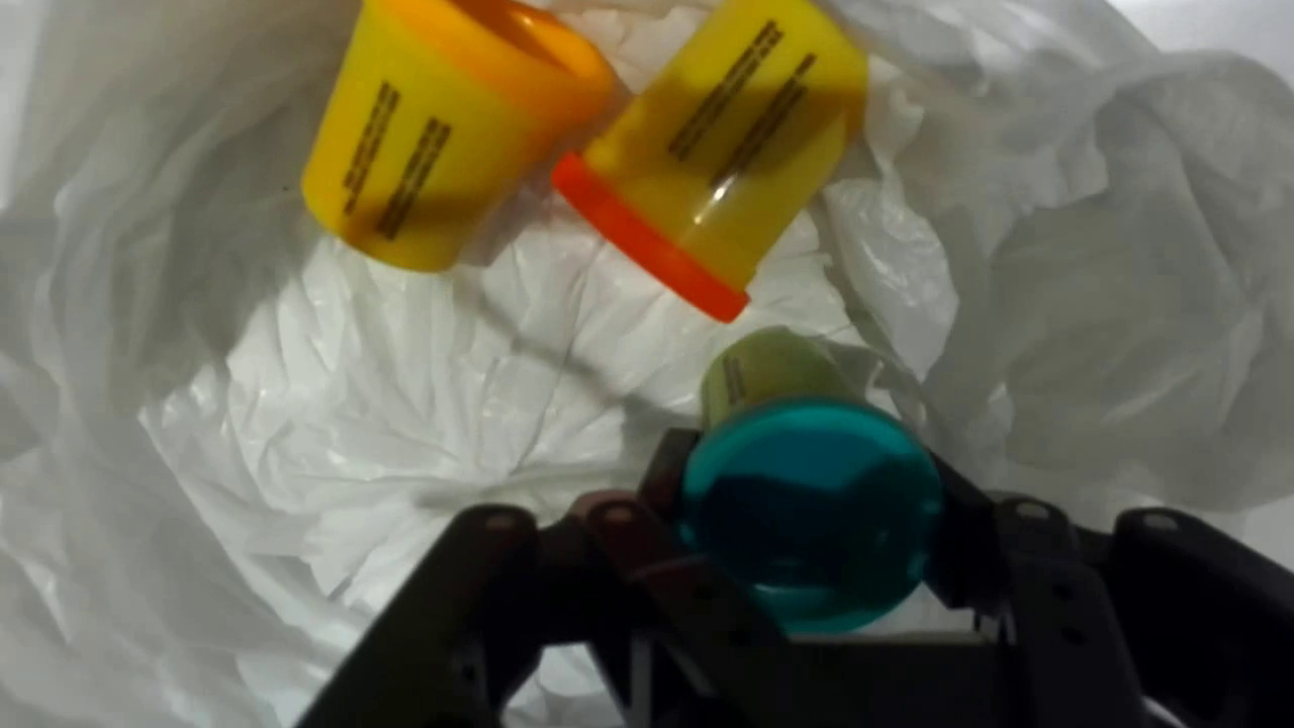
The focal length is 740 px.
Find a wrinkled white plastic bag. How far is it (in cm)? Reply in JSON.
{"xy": [276, 397], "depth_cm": 20.8}
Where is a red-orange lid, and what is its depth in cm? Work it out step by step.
Pixel: (590, 195)
Opposite edges: (556, 167), (736, 315)
Span in the image = sqrt((736 - 556)^2 + (315 - 167)^2) = 233 px
True span: about 4.7 cm
Depth = focal length * true span / span in the image = 740 * 4.7 / 233 = 14.9 cm
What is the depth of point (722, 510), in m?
0.137
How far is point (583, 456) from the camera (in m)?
0.215
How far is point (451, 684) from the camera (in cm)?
8.6
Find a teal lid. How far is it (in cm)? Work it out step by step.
Pixel: (811, 476)
Opposite edges: (723, 422), (914, 587)
Span in the image = sqrt((914 - 723)^2 + (587 - 422)^2) = 252 px
True span: about 4.9 cm
Depth = focal length * true span / span in the image = 740 * 4.9 / 252 = 14.4 cm
